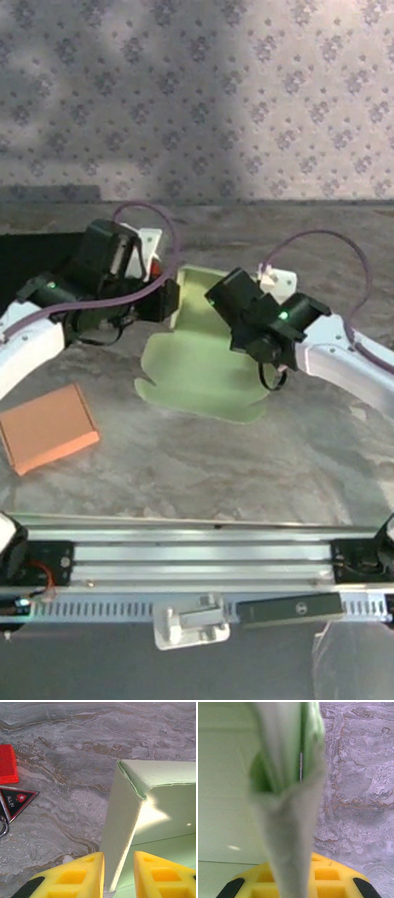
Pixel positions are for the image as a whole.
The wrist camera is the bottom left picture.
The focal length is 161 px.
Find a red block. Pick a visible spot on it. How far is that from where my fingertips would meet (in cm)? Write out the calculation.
Where the fingertips would meet: pixel (118, 860), depth ≈ 9.3 cm
Red block: pixel (4, 763), depth ≈ 26.1 cm
Ahead = object depth − fingertip depth = 26.1 − 9.3 = 16.8 cm
Right of the fingertips ≈ -18.5 cm
Down from the fingertips ≈ -9.6 cm
Straight-line distance = √(ahead² + right² + down²) = √(16.8² + (-18.5)² + (-9.6)²) = 26.8 cm
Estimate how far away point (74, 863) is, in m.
0.074
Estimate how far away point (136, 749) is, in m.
0.399
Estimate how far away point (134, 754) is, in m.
0.392
